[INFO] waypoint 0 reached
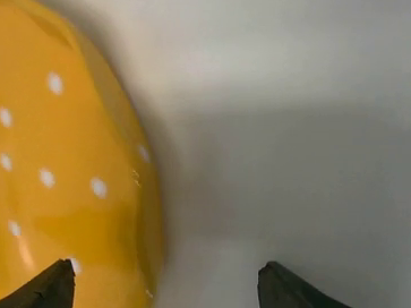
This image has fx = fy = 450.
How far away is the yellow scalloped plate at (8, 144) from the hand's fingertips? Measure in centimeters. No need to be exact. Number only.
10
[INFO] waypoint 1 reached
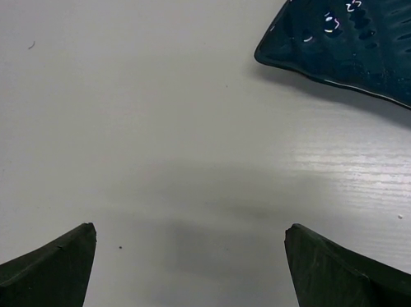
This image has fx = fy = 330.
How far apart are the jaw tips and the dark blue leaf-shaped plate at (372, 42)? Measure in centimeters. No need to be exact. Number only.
17
